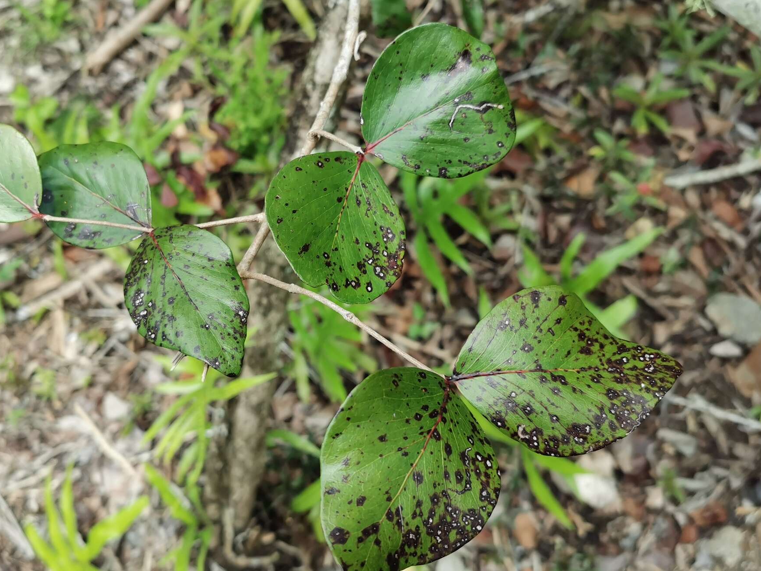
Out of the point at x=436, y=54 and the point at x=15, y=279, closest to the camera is the point at x=436, y=54.
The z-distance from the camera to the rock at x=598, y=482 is 342 mm.
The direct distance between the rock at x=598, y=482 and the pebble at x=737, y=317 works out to 124 mm.
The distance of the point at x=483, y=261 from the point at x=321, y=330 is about 112 mm.
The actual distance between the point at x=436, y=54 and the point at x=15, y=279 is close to 338 mm.
